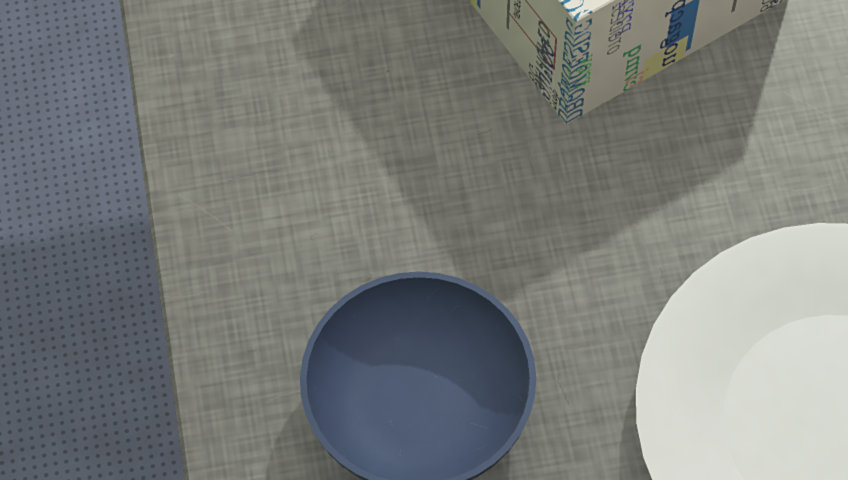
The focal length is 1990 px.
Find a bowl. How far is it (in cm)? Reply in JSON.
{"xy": [418, 379], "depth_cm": 93.4}
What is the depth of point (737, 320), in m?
0.940
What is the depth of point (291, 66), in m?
1.020
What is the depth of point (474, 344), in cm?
93.7
